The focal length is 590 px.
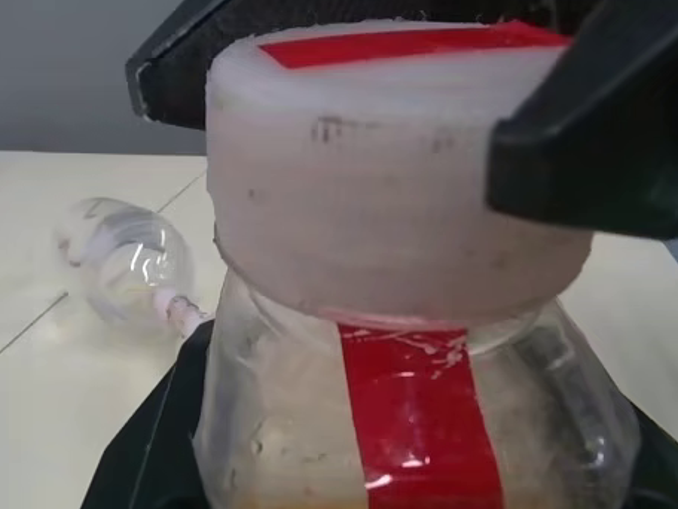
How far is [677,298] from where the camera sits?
360 millimetres

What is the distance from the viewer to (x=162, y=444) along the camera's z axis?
0.063 meters

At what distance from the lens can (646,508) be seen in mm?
61

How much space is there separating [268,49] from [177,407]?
42mm

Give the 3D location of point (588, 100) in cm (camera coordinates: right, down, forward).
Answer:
(2.3, -1.4, 5.5)

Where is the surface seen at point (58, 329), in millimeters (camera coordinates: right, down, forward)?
(-165, 44, 339)

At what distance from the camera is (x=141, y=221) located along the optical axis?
0.313 metres

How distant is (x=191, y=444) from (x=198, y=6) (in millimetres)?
52

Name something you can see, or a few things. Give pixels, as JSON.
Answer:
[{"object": "tipped-over glass", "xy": [128, 258]}]

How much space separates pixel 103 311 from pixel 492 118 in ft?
0.927

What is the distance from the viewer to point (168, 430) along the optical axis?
65 mm

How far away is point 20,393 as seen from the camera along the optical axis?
289 mm

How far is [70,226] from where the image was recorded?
325 mm

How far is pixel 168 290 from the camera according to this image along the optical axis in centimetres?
29.9

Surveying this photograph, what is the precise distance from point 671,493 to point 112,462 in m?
0.059
